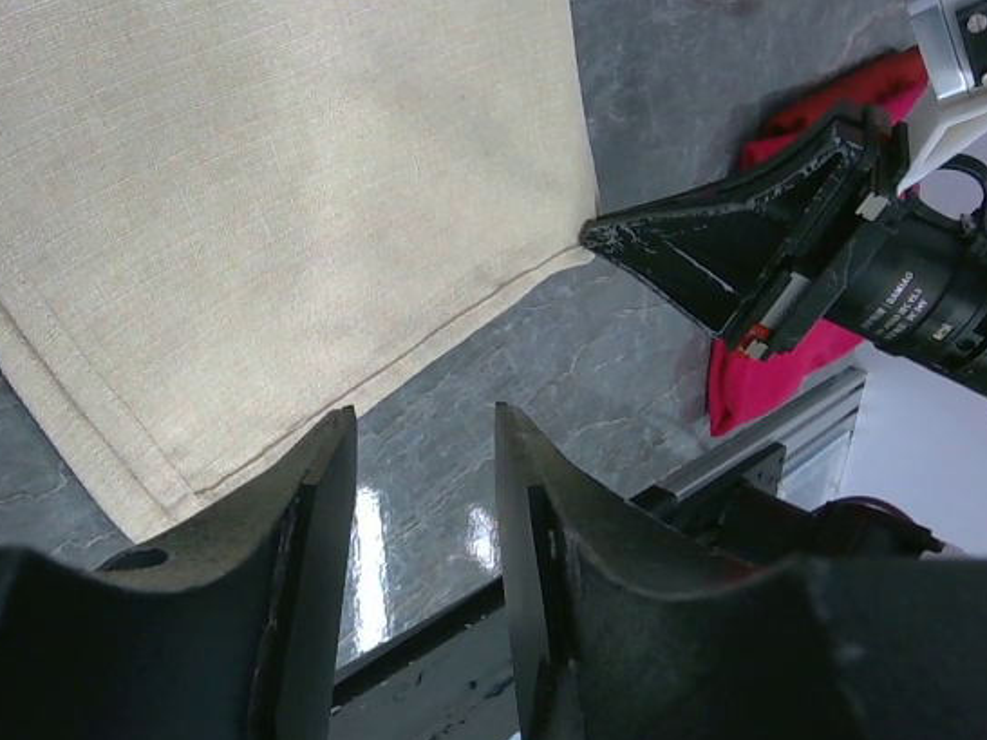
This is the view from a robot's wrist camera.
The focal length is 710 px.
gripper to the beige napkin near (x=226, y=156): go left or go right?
left
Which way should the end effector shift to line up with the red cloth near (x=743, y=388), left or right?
right
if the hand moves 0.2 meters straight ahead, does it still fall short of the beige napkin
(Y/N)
N
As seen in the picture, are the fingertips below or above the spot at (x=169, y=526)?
above
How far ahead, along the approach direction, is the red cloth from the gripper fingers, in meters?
0.209 meters
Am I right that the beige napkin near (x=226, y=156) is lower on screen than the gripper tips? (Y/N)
N
